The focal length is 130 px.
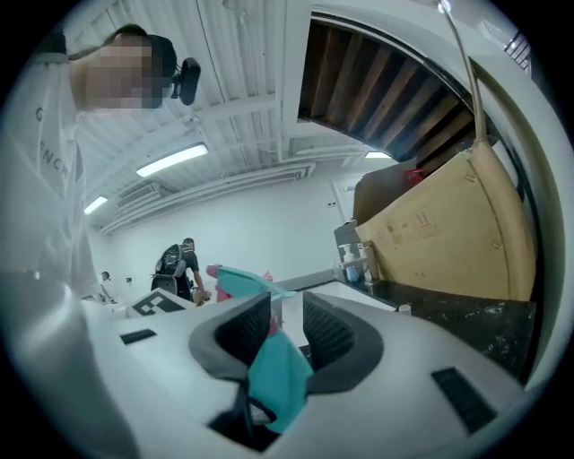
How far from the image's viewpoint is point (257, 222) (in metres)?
2.567

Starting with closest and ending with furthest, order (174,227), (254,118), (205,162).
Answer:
(254,118) < (205,162) < (174,227)

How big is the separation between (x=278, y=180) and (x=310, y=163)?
0.712 meters

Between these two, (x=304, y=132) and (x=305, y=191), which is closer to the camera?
(x=304, y=132)

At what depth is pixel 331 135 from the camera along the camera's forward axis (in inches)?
80.63

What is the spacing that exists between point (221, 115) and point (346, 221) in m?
2.698

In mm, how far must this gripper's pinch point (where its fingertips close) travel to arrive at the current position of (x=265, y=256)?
2447

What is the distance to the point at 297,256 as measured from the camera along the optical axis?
2491 millimetres

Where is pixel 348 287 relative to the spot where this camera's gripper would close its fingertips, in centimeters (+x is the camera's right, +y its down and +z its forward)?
(27.6, 21.2, 43.5)

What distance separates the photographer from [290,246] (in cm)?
251.6

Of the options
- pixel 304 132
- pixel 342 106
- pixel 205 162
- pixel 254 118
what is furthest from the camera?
pixel 205 162

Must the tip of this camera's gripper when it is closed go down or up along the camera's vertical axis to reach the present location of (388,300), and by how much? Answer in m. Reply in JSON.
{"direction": "down", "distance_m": 0.153}

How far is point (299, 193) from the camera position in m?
2.702

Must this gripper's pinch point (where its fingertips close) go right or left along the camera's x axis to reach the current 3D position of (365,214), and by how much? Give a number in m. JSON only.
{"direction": "right", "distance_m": 0.350}

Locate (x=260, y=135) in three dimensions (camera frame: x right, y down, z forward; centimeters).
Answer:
(-42.5, -144.7, 187.3)

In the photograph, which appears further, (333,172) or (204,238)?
(333,172)

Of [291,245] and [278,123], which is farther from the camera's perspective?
[291,245]

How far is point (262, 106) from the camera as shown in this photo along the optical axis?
124.9 centimetres

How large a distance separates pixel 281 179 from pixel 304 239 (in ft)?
4.186

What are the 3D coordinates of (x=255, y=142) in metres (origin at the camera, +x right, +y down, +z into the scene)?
(-0.489, -1.281, 1.824)

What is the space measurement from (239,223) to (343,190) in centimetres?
225.1

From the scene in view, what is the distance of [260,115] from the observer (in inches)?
59.77

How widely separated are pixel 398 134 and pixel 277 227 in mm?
2376

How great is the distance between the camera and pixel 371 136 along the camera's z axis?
1425mm

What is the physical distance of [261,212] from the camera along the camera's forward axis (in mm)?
2604

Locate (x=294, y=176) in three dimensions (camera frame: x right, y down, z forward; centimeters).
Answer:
(14.5, -105.4, 266.6)

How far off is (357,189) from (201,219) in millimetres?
2897
